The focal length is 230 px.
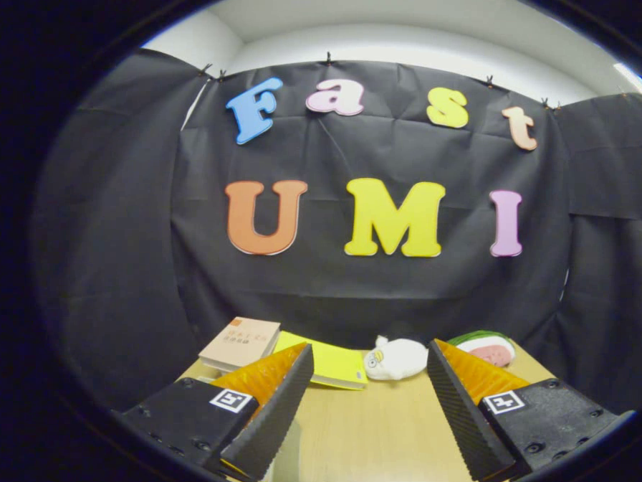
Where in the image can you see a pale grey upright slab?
(285, 457)

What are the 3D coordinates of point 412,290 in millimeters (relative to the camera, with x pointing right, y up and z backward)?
(322, -206, -763)

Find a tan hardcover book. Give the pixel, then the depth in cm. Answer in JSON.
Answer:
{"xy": [240, 343], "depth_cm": 53.8}

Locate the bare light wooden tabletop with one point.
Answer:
(368, 432)

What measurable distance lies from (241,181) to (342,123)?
1.548 ft

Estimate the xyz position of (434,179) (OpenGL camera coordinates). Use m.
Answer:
(0.403, 0.267, -0.747)

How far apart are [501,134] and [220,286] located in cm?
140.2

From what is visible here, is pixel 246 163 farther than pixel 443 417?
Yes

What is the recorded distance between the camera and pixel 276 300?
83.4cm

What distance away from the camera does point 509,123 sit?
25.87 inches

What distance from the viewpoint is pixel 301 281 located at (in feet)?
2.699

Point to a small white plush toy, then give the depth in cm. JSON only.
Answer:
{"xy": [398, 358], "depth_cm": 49.9}

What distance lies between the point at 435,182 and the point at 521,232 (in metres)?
0.454

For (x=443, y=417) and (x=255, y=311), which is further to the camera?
(x=255, y=311)

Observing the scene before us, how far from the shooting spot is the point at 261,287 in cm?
84.1

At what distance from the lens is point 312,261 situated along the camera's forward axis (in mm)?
820

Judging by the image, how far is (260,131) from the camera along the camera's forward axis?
2.818 feet

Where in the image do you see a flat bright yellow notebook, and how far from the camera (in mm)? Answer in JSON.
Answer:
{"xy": [332, 364], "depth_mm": 521}

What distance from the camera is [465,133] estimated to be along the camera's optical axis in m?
0.711

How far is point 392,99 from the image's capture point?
2.483 ft

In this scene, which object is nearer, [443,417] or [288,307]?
[443,417]

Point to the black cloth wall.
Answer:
[125,275]

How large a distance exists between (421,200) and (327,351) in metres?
0.651
